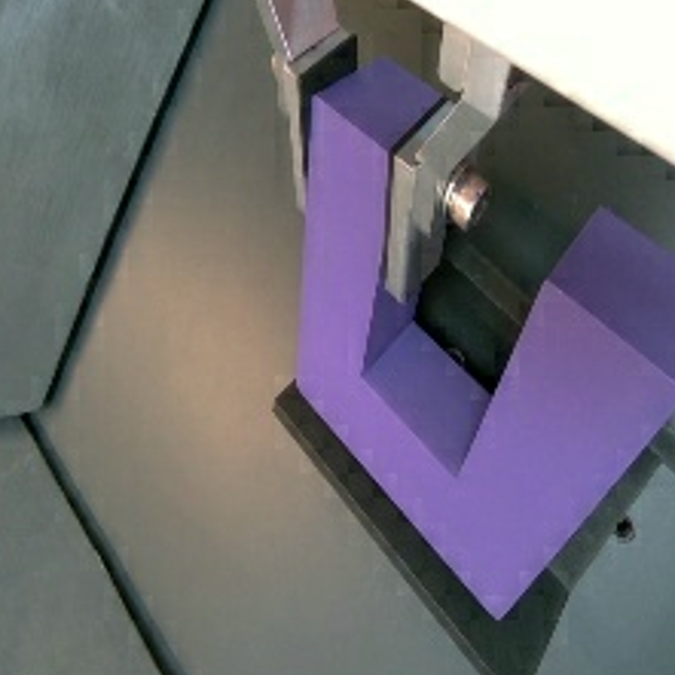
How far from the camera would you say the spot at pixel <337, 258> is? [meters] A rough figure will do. about 0.15 meters
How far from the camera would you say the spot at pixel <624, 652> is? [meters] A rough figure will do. about 0.18 meters
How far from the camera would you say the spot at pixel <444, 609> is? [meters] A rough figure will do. about 0.17 meters
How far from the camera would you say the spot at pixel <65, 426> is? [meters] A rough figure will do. about 0.31 meters
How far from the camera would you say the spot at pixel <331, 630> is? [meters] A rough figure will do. about 0.23 meters
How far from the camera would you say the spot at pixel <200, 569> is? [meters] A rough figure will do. about 0.26 meters
